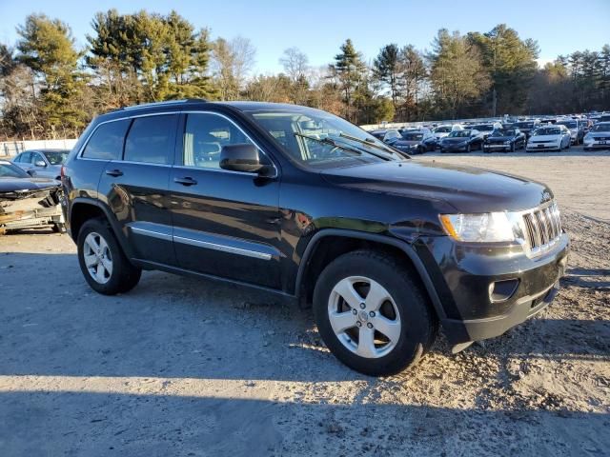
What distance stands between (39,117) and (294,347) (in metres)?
58.7

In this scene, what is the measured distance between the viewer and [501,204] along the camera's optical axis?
3.01 metres

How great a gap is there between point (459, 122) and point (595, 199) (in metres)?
59.3

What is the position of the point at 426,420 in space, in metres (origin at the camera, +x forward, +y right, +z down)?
(2.82, 0.70, 1.11)

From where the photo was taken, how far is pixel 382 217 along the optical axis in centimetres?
309

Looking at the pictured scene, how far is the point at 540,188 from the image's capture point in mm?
3562

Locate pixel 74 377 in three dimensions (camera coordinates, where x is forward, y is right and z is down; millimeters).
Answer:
(3531, -1663, 1078)

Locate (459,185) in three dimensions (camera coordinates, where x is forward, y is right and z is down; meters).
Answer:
(3.23, 1.02, -0.29)

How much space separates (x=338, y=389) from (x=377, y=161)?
1883 mm

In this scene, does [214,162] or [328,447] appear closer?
[328,447]

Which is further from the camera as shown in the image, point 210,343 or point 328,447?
point 210,343

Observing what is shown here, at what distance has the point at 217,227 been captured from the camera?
3984 mm

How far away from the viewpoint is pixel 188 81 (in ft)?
193

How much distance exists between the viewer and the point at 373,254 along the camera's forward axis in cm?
321

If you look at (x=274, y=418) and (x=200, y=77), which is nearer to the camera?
(x=274, y=418)

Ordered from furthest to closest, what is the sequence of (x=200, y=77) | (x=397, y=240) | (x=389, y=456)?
1. (x=200, y=77)
2. (x=397, y=240)
3. (x=389, y=456)

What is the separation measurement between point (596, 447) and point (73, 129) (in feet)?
194

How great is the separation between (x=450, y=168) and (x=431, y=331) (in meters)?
1.45

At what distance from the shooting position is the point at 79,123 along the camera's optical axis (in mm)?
52750

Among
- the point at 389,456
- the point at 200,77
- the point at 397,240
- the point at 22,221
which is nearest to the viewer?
the point at 389,456

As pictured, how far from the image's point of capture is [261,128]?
12.9ft

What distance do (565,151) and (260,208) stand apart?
29810 millimetres

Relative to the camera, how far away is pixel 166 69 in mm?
56281
